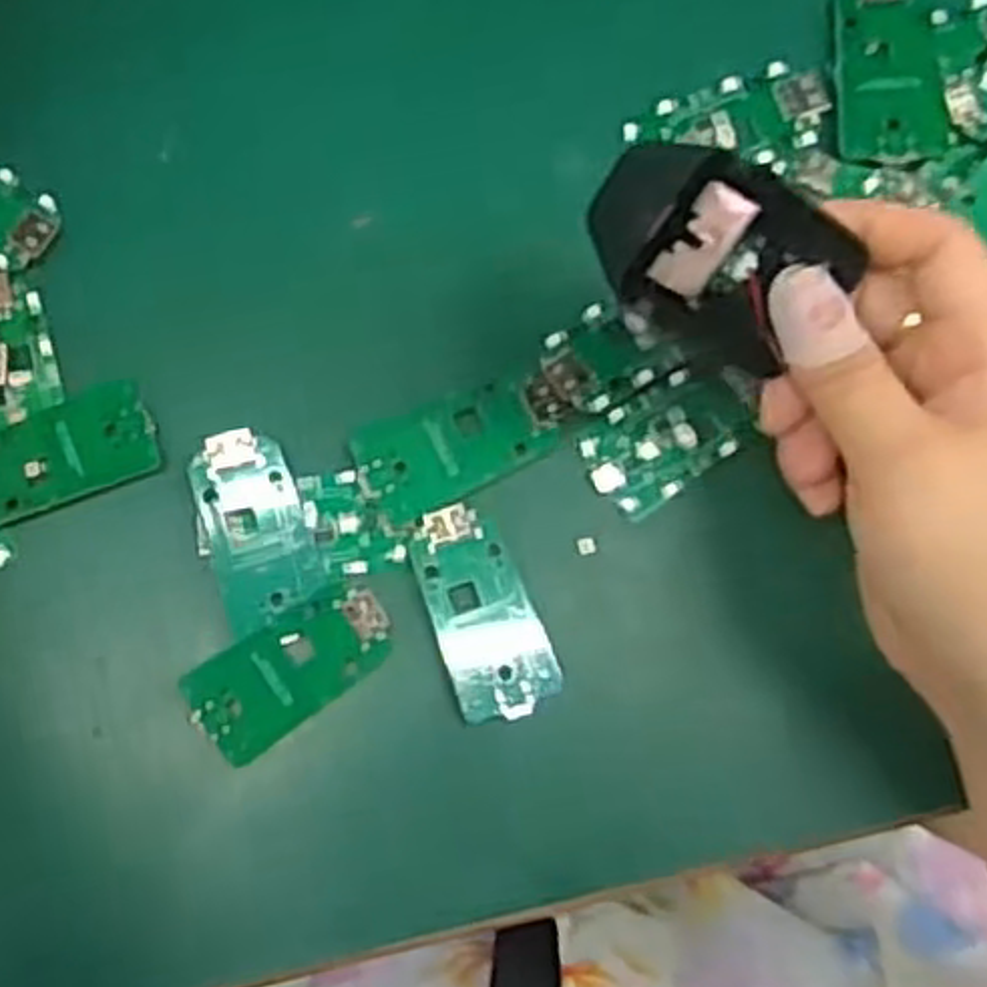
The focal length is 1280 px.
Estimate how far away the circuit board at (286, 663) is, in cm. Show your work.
Edges: (200, 731), (381, 604)
True size ≈ 6.5 cm
Size in pixels = √((381 − 200)² + (731 − 604)²) = 221 px
Distance = focal length × true size / size in pixels = 1280 × 6.5 / 221 = 37.6 cm
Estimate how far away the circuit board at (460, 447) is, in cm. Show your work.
Edges: (352, 468), (570, 378)
True size ≈ 7.2 cm
Size in pixels = √((570 − 352)² + (468 − 378)²) = 236 px
Distance = focal length × true size / size in pixels = 1280 × 7.2 / 236 = 39.1 cm
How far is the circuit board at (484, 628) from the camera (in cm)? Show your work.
Edges: (445, 508), (521, 720)
True size ≈ 6.7 cm
Size in pixels = √((521 − 445)² + (720 − 508)²) = 225 px
Distance = focal length × true size / size in pixels = 1280 × 6.7 / 225 = 38.1 cm
